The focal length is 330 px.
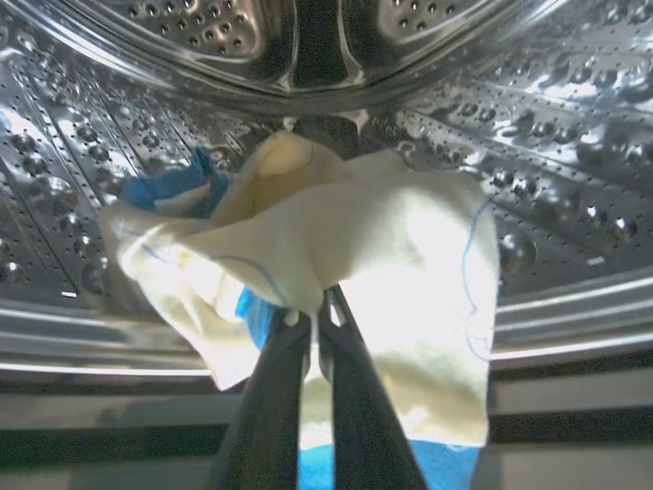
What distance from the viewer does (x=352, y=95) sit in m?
0.283

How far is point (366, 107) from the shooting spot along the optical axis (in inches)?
10.95

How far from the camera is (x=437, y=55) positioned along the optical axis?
0.834 feet

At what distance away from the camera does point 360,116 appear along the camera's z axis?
0.909 feet

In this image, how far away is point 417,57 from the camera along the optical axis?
25.9cm

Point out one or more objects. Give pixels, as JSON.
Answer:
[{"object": "steel drum", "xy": [597, 137]}, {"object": "pale yellow garment", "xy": [386, 232]}]

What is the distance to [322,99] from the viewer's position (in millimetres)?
286
